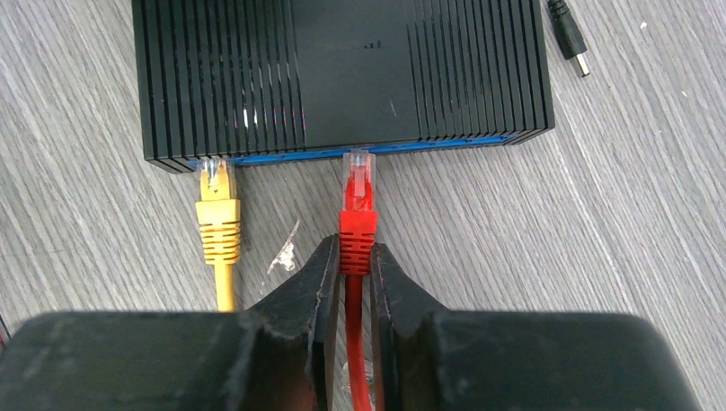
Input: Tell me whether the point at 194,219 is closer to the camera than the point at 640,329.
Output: No.
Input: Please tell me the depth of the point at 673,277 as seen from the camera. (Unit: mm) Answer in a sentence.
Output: The point at 673,277 appears at a camera distance of 171 mm.
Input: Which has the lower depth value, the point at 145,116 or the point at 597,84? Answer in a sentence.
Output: The point at 145,116 and the point at 597,84 differ in depth, and the closer of them is the point at 145,116.
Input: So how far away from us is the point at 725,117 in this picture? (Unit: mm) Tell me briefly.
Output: The camera depth at the point at 725,117 is 178 mm.
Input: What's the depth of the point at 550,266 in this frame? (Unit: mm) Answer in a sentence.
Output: The camera is separated from the point at 550,266 by 164 mm.
